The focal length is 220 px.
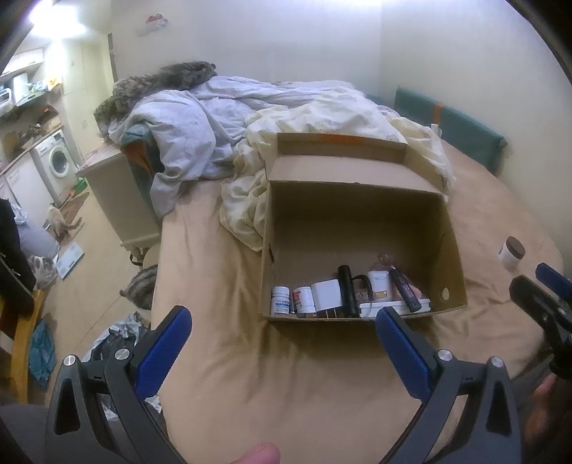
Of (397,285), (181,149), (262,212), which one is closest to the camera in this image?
(397,285)

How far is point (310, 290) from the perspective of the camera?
1.029ft

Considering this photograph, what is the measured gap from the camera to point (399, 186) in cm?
28.7

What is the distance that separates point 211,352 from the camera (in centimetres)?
26.8

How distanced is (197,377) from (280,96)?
930mm

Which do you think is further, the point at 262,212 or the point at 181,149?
the point at 181,149

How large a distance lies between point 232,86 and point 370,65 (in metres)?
1.373

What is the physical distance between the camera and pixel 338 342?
280mm

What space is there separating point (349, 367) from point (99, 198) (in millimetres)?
1015

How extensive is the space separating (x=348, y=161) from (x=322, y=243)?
170 mm

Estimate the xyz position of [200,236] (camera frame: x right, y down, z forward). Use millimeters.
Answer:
(-171, -13, 426)

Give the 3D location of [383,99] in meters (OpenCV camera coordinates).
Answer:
(0.843, -1.211, 1.432)

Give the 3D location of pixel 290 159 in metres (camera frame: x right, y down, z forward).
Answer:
(0.013, -0.162, 0.403)

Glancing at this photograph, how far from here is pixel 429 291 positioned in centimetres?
31.0

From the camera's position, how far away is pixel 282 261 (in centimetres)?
35.4

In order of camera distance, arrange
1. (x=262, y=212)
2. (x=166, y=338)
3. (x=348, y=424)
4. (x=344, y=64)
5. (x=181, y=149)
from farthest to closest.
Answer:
1. (x=344, y=64)
2. (x=181, y=149)
3. (x=262, y=212)
4. (x=348, y=424)
5. (x=166, y=338)

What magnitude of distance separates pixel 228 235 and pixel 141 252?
0.799m

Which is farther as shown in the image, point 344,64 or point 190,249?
point 344,64

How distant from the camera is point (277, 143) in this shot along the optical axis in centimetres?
42.2

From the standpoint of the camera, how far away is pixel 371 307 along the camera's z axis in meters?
0.277

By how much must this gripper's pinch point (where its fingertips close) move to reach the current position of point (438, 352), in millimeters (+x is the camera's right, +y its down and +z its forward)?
(61, 9, -68)

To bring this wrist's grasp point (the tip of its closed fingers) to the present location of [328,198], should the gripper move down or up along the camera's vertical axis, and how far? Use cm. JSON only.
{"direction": "up", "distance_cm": 10.2}

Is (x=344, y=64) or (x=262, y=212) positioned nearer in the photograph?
(x=262, y=212)

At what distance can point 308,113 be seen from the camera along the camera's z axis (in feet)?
1.531

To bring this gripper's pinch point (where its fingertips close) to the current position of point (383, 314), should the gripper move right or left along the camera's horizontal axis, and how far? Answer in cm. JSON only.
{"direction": "right", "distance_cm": 5.1}

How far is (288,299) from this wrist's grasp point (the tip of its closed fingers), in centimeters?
18.6

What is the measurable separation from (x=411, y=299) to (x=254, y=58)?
1721mm
